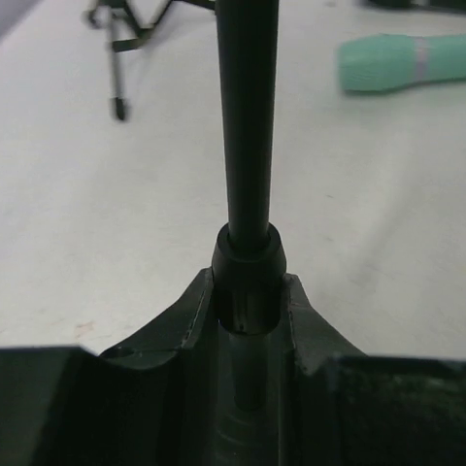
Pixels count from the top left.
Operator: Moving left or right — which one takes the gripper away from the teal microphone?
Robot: left
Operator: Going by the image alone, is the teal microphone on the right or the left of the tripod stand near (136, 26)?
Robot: right
